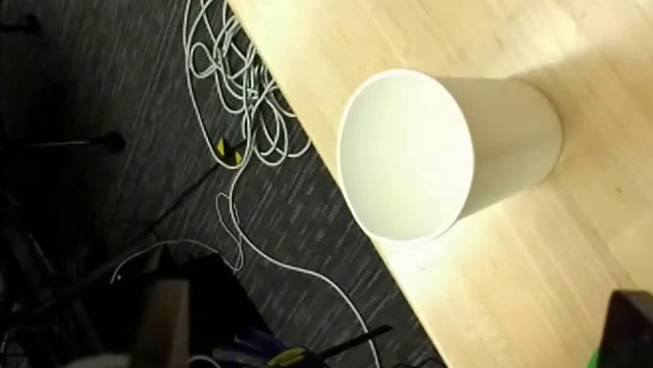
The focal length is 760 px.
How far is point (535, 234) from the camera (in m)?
0.40
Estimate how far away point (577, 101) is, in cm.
36.6
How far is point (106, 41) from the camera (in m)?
2.71
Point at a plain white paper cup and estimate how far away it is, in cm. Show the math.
Location: (449, 142)
Opposite edges: (339, 149), (551, 169)
Size in the image = √((551 - 339)² + (169 - 149)²) = 213 px
True size ≈ 10.4 cm
Distance = focal length · true size / size in the image = 760 · 10.4 / 213 = 37.1 cm
